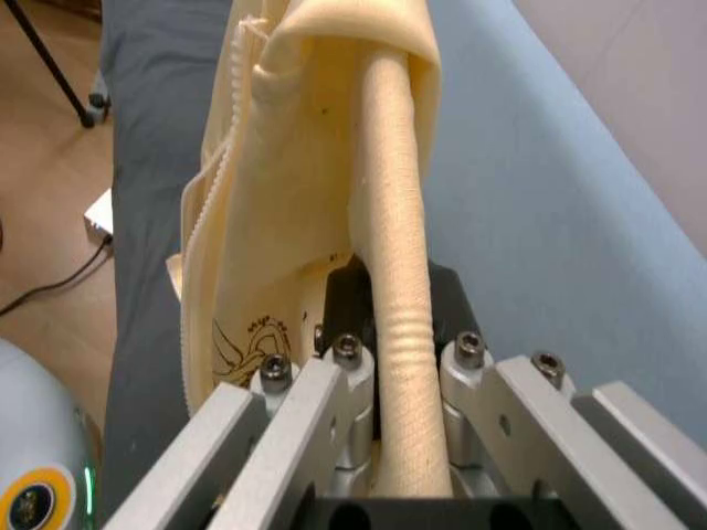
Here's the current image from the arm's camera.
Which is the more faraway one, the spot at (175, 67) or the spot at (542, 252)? The more distant is the spot at (175, 67).
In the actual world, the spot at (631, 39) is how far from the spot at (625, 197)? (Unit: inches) That's roughly 8.4 inches.
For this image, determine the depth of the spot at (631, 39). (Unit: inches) Estimated at 23.0 inches.
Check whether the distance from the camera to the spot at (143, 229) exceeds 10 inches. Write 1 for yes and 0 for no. 1
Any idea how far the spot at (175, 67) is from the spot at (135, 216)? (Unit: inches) 10.6 inches
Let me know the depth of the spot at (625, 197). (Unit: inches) About 21.0 inches from the camera.
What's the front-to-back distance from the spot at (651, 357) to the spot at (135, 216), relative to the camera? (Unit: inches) About 3.8 inches further away.
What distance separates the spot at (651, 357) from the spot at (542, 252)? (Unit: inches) approx 7.4 inches
